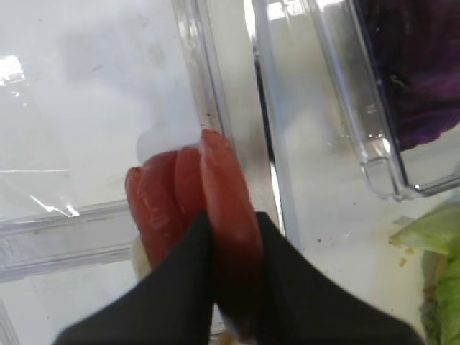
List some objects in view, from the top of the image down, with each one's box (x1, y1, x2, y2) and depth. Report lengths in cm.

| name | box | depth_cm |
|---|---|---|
| purple cabbage | [360, 0, 460, 150] | 15.1 |
| clear plastic bin | [0, 0, 277, 345] | 19.4 |
| clear plastic bin | [307, 0, 460, 201] | 19.4 |
| green lettuce | [390, 202, 460, 345] | 19.2 |

